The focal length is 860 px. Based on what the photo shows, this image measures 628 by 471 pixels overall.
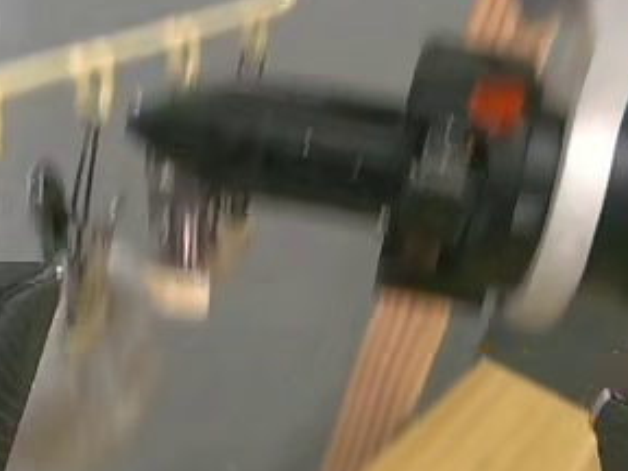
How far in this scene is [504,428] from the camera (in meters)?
0.526

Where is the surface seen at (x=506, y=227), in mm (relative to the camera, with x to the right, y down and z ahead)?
(48, -2, 220)

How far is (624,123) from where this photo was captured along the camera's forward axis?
222 mm

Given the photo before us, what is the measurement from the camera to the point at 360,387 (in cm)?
72.8

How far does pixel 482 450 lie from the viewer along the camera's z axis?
0.506 metres

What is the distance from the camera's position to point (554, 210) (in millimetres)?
218

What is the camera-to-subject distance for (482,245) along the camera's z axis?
8.75 inches

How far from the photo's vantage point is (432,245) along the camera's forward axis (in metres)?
0.223

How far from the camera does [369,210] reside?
224mm

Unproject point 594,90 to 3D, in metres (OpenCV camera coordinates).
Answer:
(0.068, -0.035, 0.217)

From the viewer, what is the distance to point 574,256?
0.723 ft
